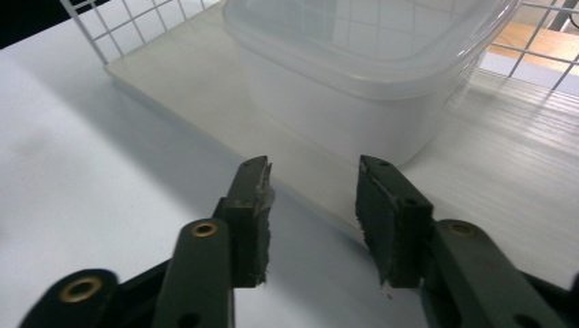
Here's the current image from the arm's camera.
I'd like the distance from the camera to the spot at 542,77.
1) 20.8 cm 2) 37.5 cm
-> 1)
Work out how far the spot at 92,163 is from the camera's viewpoint.
1) 21.0 cm 2) 31.9 cm 3) 13.8 cm
-> 1)
Does the spot at 179,34 lie beyond 60 cm of the camera?
1) Yes 2) No
-> 2)
How far away from the viewer does the spot at 101,198 sit?
1) 18.9 cm 2) 9.3 cm
-> 1)
